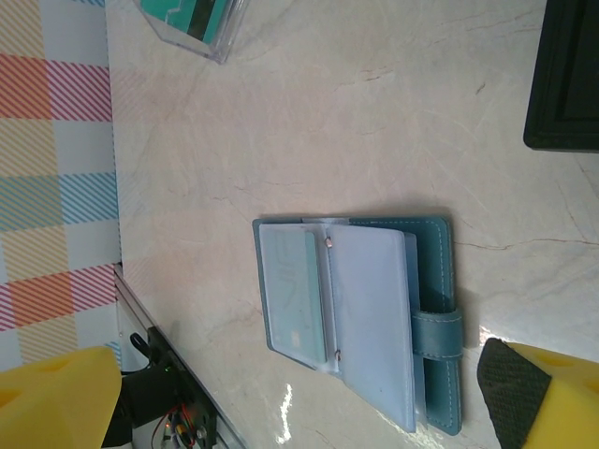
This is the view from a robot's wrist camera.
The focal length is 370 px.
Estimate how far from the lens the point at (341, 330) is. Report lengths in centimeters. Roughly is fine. 22cm
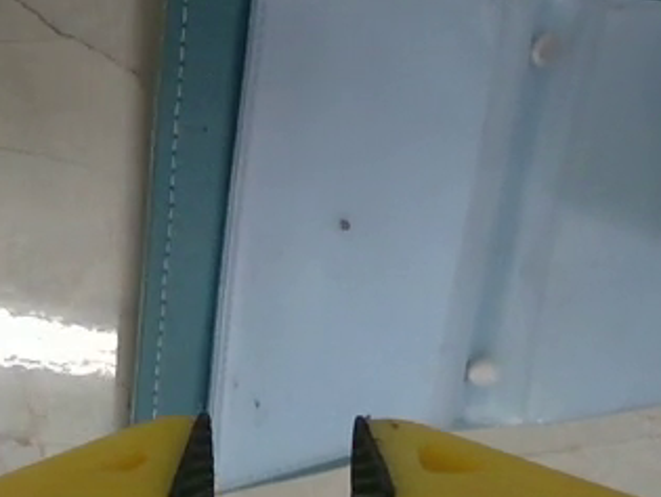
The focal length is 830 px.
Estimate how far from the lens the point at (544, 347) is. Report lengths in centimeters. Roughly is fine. 19cm
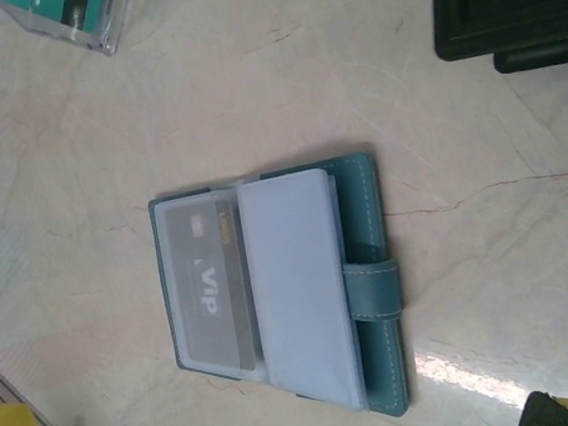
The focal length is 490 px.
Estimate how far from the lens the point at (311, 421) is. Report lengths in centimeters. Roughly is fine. 23cm
